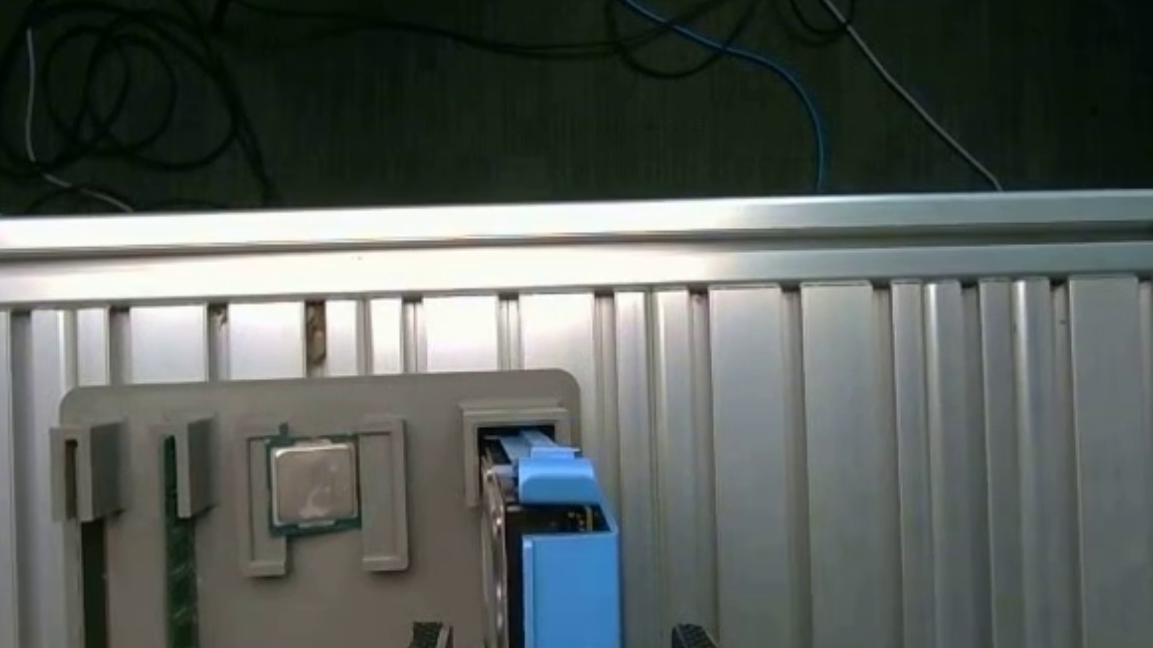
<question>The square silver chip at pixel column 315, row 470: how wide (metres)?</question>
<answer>about 0.032 metres</answer>
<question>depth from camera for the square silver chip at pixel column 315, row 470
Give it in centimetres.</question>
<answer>about 30.3 centimetres</answer>
